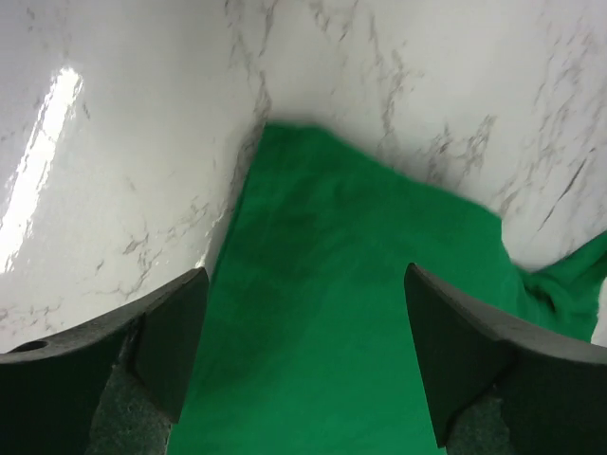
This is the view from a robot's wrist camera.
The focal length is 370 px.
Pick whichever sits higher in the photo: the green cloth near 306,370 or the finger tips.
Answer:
In the photo, the finger tips appear higher than the green cloth near 306,370.
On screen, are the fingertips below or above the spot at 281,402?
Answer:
The fingertips appear above the spot at 281,402 in the image.
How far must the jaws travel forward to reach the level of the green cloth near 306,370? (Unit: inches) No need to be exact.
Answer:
Around 1 inch forward.
